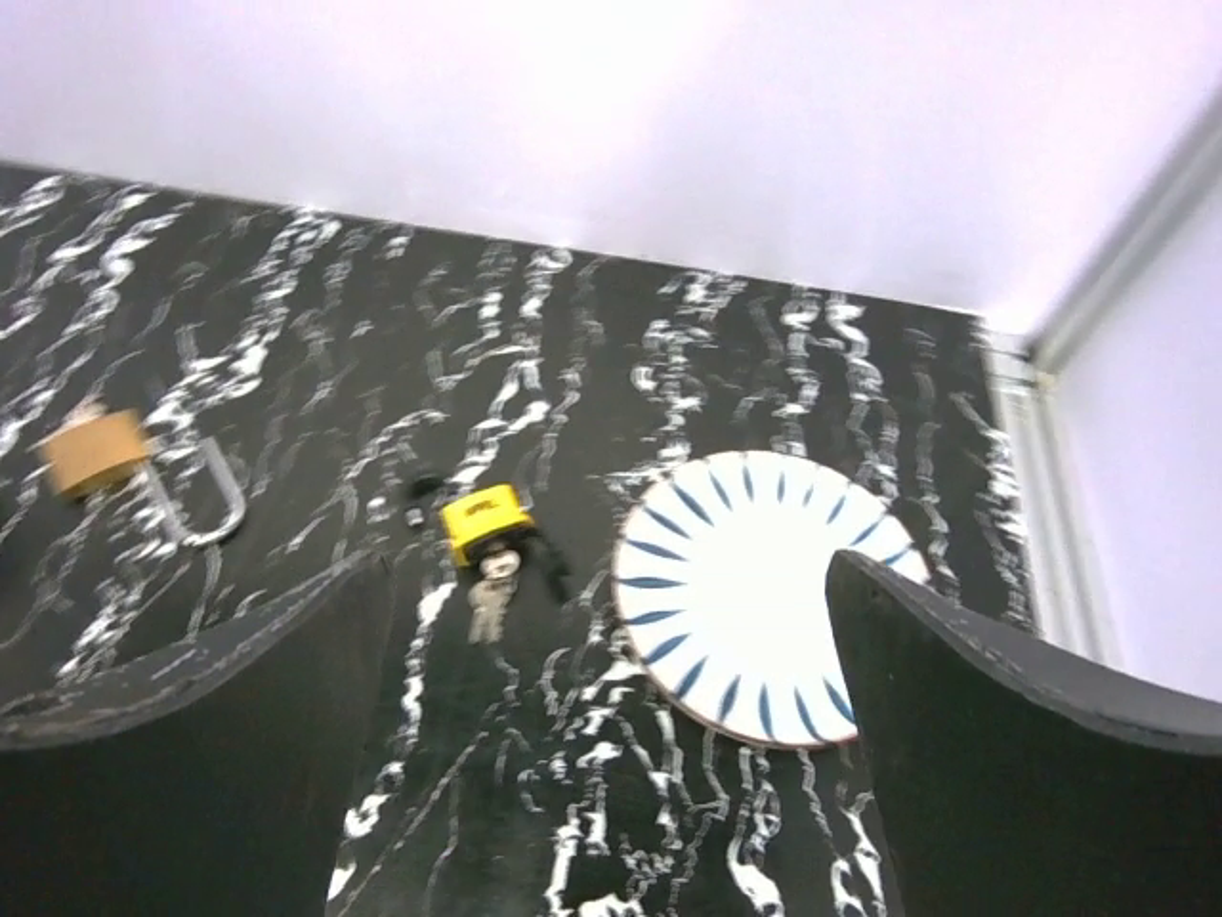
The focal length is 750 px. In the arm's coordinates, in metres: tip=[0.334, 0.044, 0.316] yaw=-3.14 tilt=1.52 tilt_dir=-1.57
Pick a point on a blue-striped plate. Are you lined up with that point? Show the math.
Blue-striped plate: pixel (722, 554)
Going straight down, the gripper lands at: (583, 852)
Gap right in the image ≈ 0.086 m
Gap up in the image ≈ 0.174 m
Image right, in the arm's axes = (cos(yaw), sin(yaw)) = (cos(-3.14), sin(-3.14)) = (-1.000, -0.002)
Image up, in the arm's axes = (-sin(yaw), cos(yaw)) = (0.002, -1.000)
Move = gap right * image right + gap up * image up = 0.086 * (-1.000, -0.002) + 0.174 * (0.002, -1.000) = (-0.086, -0.174) m
New position = tip + move = (0.334, 0.044) + (-0.086, -0.174) = (0.248, -0.130) m
Distance to move = sqrt((-0.086)^2 + (-0.174)^2) = 0.194 m
Lined up (within 0.02 m)? 0.194 >= 0.02, so no
